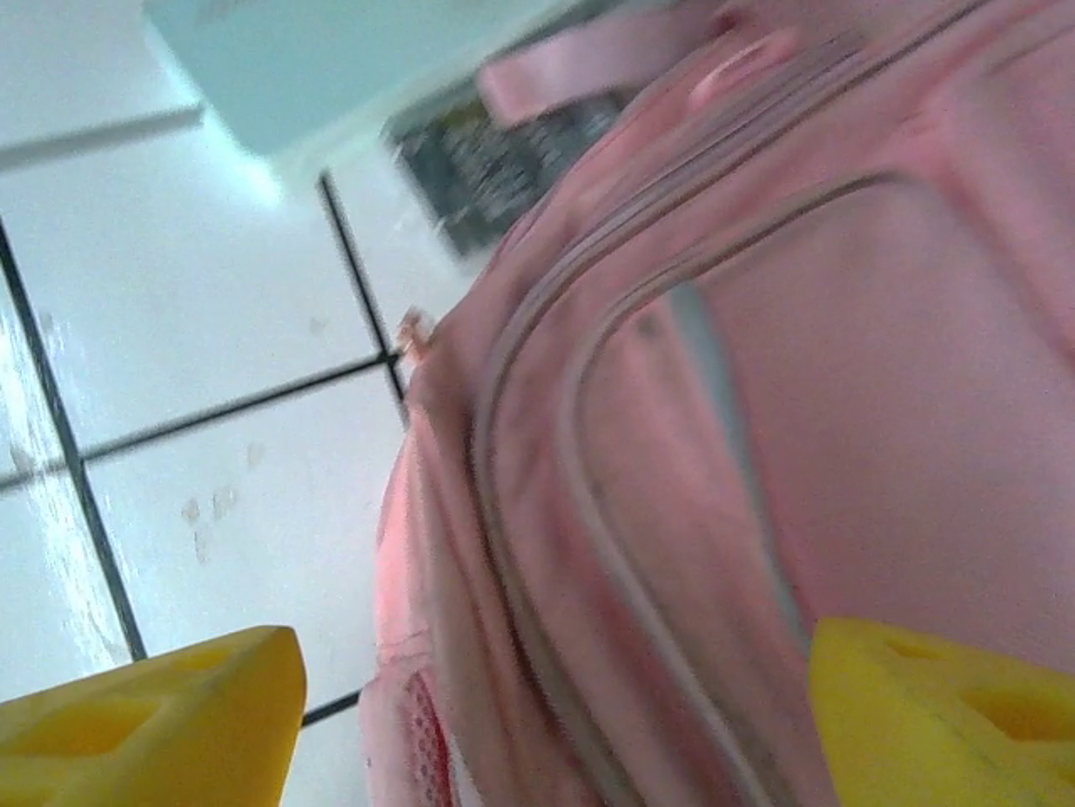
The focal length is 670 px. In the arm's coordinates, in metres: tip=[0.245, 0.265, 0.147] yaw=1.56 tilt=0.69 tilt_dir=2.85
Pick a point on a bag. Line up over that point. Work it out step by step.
Bag: pixel (748, 394)
Spot straight below the gripper: (481, 606)
Offset right in the image ≈ 0.071 m
Offset up in the image ≈ 0.054 m
Image right, in the arm's axes = (cos(yaw), sin(yaw)) = (cos(1.56), sin(1.56)) = (0.011, 1.000)
Image up, in the arm's axes = (-sin(yaw), cos(yaw)) = (-1.000, 0.011)
Move = offset right × image right + offset up × image up = 0.071 × (0.011, 1.000) + 0.054 × (-1.000, 0.011) = (-0.053, 0.072) m
Goal = tip + move = (0.245, 0.265) + (-0.053, 0.072) = (0.192, 0.337) m
Distance to move = √((-0.053)² + 0.072²) = 0.089 m
Lined up before moving (within 0.02 m)? 0.089 ≥ 0.02, so no
